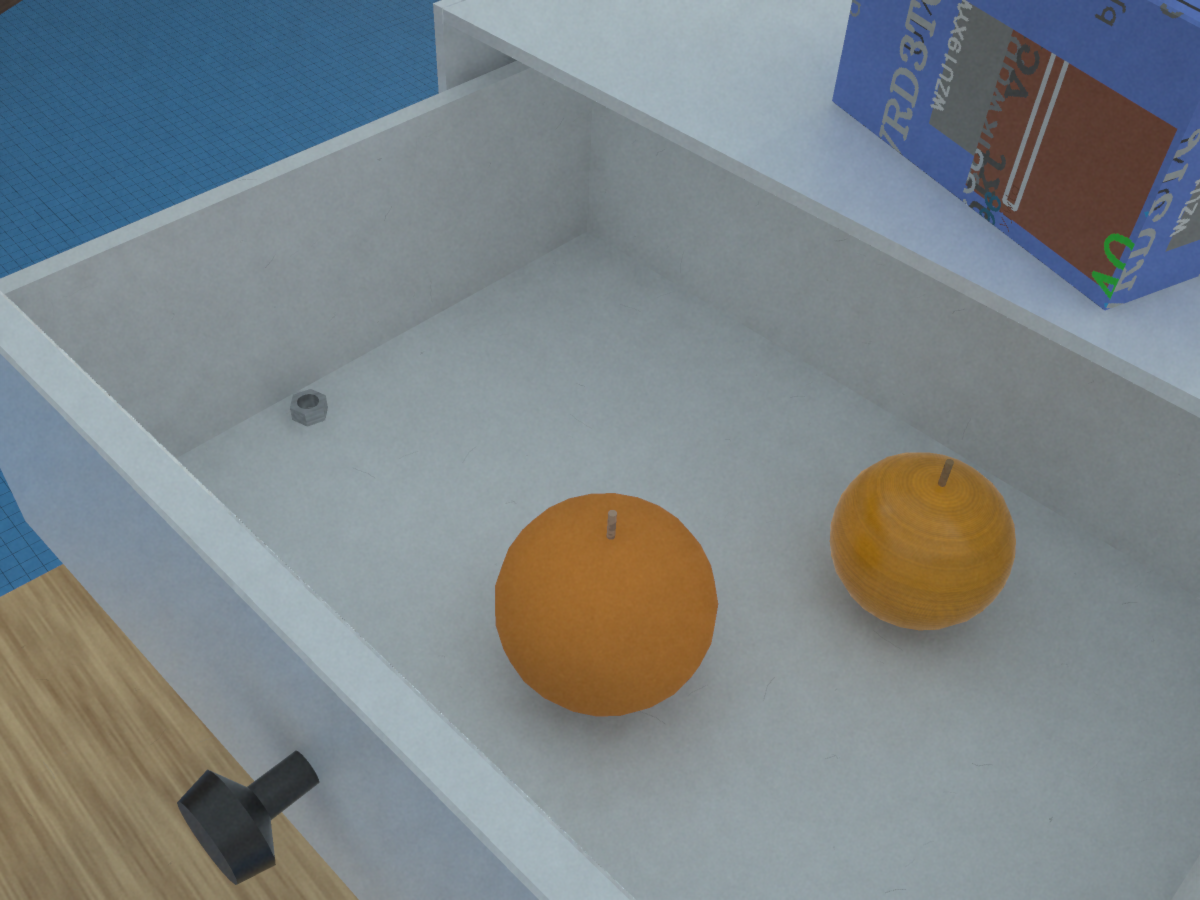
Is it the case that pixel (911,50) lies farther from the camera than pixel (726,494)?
no

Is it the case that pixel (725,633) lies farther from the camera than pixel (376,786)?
yes

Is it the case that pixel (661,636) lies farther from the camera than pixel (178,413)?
no

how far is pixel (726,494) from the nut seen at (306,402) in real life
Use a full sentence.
Going straight from the nut seen at (306,402) to pixel (726,494) covers 16.9 centimetres.

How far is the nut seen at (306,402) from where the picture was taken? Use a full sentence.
In camera coordinates, the nut seen at (306,402) has a depth of 45.4 centimetres.

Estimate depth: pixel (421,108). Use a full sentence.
Looking through the camera, pixel (421,108) is about 43.6 centimetres away.

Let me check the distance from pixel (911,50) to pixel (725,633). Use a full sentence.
Taking depth into account, pixel (911,50) and pixel (725,633) are 19.4 centimetres apart.

